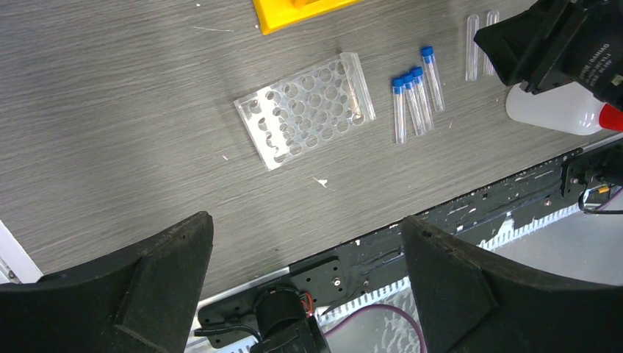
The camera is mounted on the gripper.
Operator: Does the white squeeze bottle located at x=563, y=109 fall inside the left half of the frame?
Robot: no
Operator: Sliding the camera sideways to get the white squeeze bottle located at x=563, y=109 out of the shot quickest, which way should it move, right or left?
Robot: left
